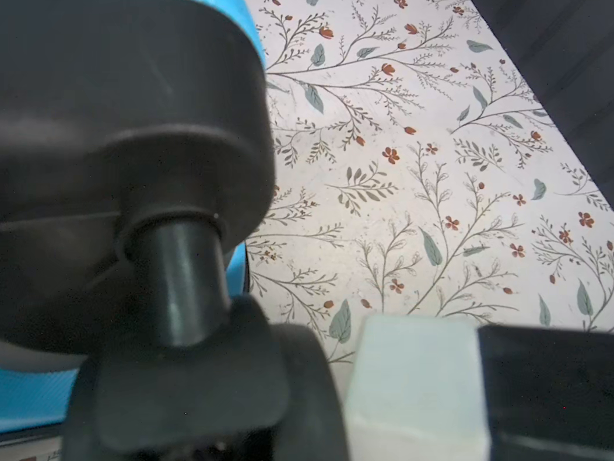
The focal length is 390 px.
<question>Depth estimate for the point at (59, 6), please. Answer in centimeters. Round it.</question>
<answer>It's roughly 6 cm from the lens.</answer>
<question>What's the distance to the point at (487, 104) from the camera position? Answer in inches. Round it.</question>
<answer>That's 19 in.</answer>
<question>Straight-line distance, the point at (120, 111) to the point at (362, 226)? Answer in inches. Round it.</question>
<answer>Straight line: 12 in.</answer>
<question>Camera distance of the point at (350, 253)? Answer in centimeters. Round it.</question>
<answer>The camera is 34 cm from the point at (350, 253).</answer>
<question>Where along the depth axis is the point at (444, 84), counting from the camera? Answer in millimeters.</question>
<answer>About 475 mm.</answer>
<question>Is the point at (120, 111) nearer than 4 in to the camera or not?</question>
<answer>Yes.</answer>
